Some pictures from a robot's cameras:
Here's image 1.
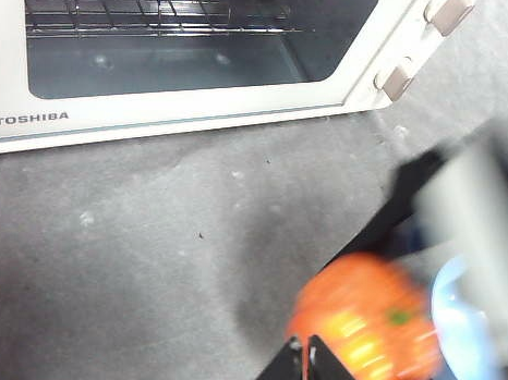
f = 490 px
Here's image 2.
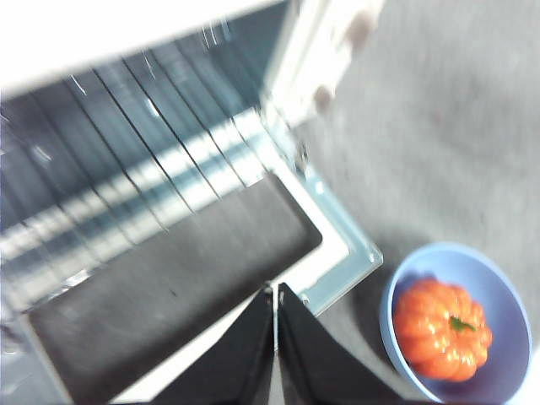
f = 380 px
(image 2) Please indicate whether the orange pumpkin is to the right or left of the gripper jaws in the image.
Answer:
right
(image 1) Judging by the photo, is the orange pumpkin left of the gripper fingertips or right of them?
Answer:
right
